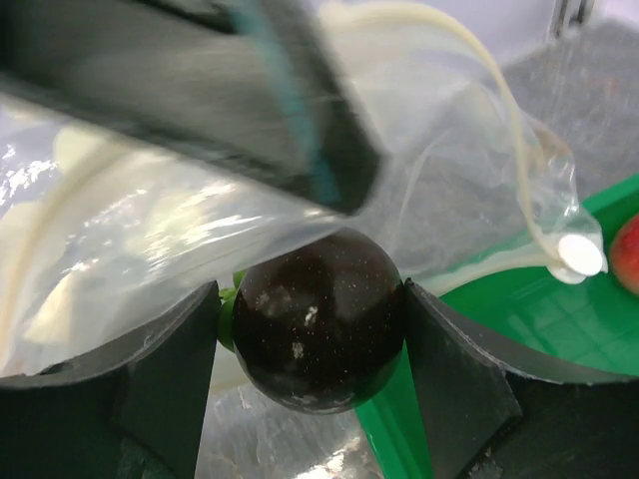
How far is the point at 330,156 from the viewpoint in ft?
0.220

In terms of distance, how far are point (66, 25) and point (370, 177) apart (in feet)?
0.190

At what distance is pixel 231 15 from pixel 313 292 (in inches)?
3.01

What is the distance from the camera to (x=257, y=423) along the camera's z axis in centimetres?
29.4

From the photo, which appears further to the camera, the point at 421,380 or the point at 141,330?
the point at 421,380

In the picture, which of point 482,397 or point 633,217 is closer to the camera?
point 482,397

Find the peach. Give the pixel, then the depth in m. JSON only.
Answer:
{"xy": [629, 254], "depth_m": 0.244}

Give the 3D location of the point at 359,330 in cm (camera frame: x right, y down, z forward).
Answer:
(1.3, 2.7, 11.7)

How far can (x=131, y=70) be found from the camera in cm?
6.6

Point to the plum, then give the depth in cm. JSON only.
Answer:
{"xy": [319, 309], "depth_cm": 11.5}

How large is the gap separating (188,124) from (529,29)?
1.806 feet

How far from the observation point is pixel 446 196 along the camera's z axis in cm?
36.1

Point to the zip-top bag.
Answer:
(150, 230)

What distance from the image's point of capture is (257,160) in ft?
0.221

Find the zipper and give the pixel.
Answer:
(518, 143)

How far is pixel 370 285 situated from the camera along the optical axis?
0.123 meters

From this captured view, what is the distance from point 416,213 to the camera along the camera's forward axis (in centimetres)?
35.9

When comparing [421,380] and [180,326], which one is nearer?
[180,326]

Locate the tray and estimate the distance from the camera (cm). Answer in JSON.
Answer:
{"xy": [559, 319], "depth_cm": 27.0}

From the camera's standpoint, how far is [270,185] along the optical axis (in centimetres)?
6.8

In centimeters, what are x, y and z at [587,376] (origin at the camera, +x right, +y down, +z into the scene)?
(4.5, 2.2, 6.4)

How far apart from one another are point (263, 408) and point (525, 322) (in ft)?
0.669
